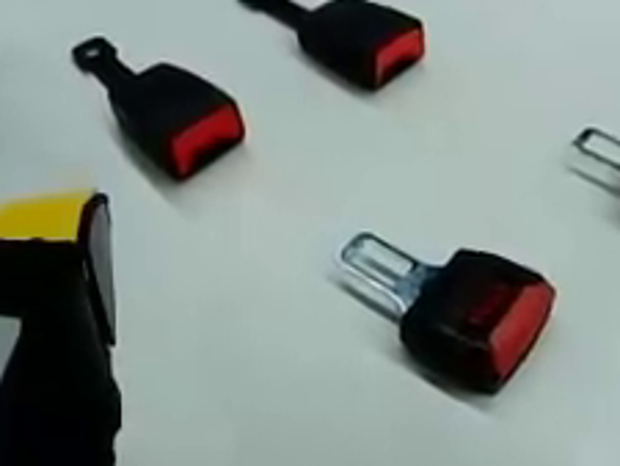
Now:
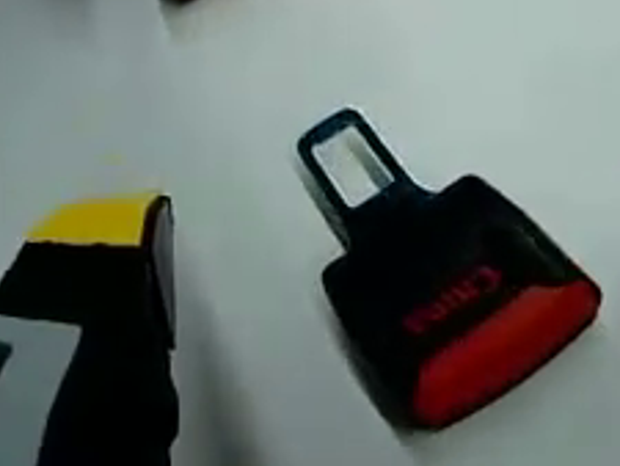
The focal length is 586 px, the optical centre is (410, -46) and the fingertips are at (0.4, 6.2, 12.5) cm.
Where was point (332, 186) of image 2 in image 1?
[370, 278]
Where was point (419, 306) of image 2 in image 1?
[473, 309]
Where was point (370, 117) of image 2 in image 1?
[379, 234]
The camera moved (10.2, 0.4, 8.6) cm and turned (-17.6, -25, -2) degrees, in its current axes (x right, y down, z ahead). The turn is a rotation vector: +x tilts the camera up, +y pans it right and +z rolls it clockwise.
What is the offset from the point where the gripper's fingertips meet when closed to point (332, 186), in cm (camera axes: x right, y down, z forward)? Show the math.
Same point in image 1: (370, 278)
Lens distortion: large, but it has little effect on this depth
Without the rotation = (370, 278) rotated by (17.6, 25, 2) degrees = (619, 85)
Shift in x = 619 - 332 = 287 px
Pixels from centre = 619 - 410 = 209 px
Depth = (focal length × move right - pixels from centre × move ahead) / shift = (586 × 10.2 - 209 × 8.6) / 287 = (5977.2 - 1797.4) / 287 = 4179.8 / 287 = 14.6 cm
Right of the camera ≈ -2.1 cm
Down from the camera ≈ 6.2 cm
From the fingertips = (right, down, depth) - fingertips = (-2.1, 6.2, 14.6) - (0.4, 6.2, 12.5) = (-2.5, 0.0, 2.1) cm
Between the fingers? no
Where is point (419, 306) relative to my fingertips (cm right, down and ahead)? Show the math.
Same point in image 1: (473, 309)
Lens distortion: large, but it has little effect on this depth
Without the rotation = (473, 309) rotated by (17.6, 25, 2) degrees = (726, 132)
Shift in x = 726 - 419 = 307 px
Pixels from centre = 726 - 410 = 316 px
Depth = (focal length × move right - pixels from centre × move ahead) / shift = (586 × 10.2 - 316 × 8.6) / 307 = (5977.2 - 2717.6) / 307 = 3259.6 / 307 = 10.6 cm
Right of the camera ≈ 0.2 cm
Down from the camera ≈ 7.3 cm
From the fingertips = (right, down, depth) - fingertips = (0.2, 7.3, 10.6) - (0.4, 6.2, 12.5) = (-0.2, 1.1, -1.9) cm
Between the fingers? maybe
